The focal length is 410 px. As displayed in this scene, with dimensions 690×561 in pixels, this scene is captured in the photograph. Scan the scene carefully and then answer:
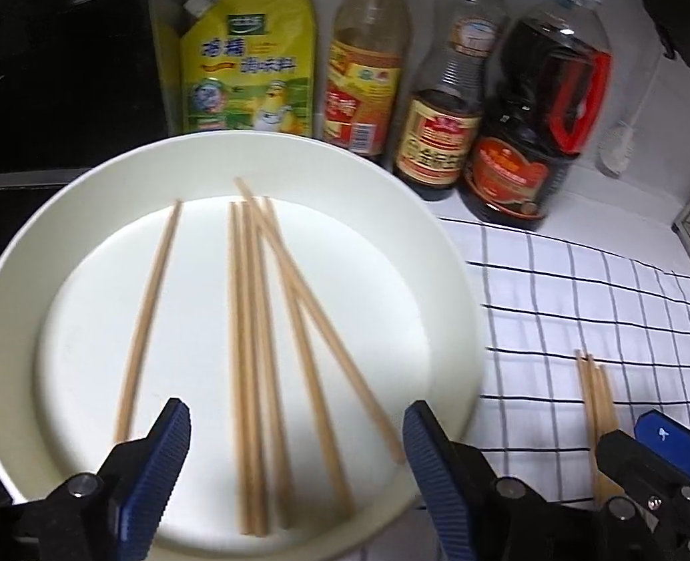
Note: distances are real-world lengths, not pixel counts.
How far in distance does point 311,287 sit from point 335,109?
16.1 centimetres

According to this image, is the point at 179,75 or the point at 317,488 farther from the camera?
the point at 179,75

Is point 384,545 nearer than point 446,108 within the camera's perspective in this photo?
Yes

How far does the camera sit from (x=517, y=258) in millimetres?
339

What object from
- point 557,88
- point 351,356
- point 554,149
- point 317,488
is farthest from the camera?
point 554,149

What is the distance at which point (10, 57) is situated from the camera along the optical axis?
0.786 feet

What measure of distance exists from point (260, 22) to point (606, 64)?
0.979 feet

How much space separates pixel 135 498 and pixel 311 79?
0.367m

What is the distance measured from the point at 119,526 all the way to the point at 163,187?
0.908 feet

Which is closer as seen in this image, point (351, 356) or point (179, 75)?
point (351, 356)

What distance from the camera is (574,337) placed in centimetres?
31.0

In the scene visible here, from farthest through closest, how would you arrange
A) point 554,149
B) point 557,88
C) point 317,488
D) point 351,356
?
point 554,149 > point 557,88 > point 351,356 > point 317,488

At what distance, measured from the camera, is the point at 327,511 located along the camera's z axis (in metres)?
0.187

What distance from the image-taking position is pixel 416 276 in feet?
0.898

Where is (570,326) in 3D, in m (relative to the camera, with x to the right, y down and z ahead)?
(0.197, 0.037, 0.317)

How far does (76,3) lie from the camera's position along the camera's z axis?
0.713 ft

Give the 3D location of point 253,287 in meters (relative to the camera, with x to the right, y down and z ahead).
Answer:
(-0.060, 0.004, 0.263)

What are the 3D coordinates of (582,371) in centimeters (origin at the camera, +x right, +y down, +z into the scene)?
(19.6, 7.0, 28.9)

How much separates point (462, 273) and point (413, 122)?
170 millimetres

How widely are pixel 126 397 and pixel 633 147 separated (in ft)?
1.846

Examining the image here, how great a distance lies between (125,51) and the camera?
0.861 feet

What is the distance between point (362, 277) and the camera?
0.286m

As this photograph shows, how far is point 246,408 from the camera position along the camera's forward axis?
0.702ft
